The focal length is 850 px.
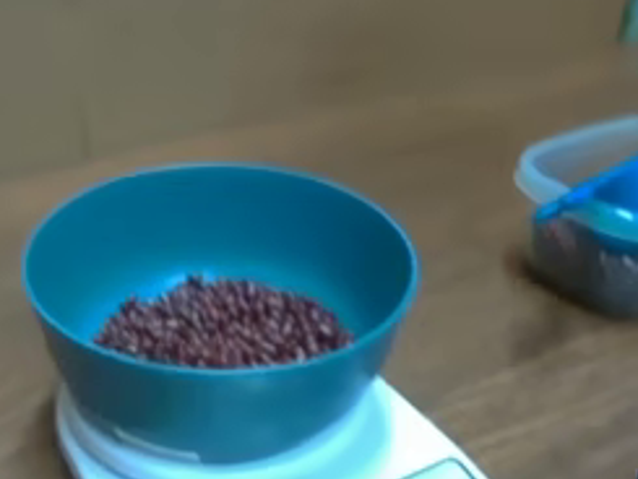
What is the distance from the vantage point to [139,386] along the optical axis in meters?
0.296

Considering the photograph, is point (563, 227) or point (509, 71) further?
point (509, 71)

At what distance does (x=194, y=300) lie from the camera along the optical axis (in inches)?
16.17

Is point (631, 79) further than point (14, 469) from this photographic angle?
Yes

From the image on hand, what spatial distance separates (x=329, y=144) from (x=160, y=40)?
0.167 metres

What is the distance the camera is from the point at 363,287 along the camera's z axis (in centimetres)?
40.5

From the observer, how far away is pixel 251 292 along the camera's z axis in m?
0.420

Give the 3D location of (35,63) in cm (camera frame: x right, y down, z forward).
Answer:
(-21.7, -13.5, 62.5)

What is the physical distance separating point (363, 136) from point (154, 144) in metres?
0.180

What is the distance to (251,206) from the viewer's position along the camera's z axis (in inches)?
17.07

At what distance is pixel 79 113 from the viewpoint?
665 mm

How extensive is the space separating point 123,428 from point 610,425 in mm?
248

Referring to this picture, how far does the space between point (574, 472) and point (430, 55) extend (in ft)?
1.807

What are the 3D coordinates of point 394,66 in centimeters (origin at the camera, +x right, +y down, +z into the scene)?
(7.2, -17.1, 84.9)

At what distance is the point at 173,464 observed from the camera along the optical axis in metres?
0.331

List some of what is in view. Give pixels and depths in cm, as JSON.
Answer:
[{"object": "scale", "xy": [430, 464], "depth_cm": 37.3}, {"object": "bowl", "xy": [220, 373], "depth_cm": 28.7}]

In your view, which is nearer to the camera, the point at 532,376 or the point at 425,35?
the point at 532,376

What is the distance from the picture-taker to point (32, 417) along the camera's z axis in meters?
0.407
